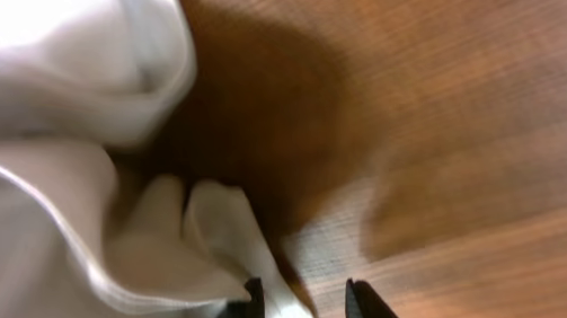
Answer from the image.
[INFO] remaining gripper advance to the white cloth located at (54, 32) (cm): 2
[INFO] claw alignment to the white cloth located at (54, 32) (cm): 6 left; 6 up
